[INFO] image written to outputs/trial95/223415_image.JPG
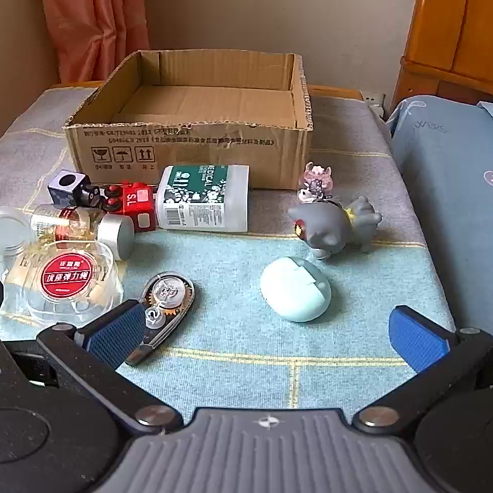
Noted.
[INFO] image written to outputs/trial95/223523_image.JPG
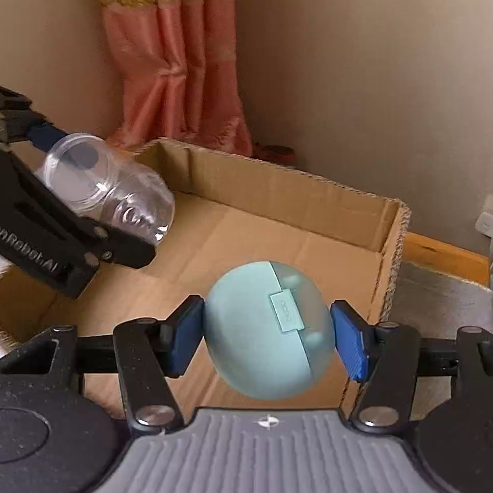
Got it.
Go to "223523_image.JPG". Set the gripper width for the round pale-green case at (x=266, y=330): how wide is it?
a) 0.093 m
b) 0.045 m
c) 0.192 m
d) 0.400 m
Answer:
b
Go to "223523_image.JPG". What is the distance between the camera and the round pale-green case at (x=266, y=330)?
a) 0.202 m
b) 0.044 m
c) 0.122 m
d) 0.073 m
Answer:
c
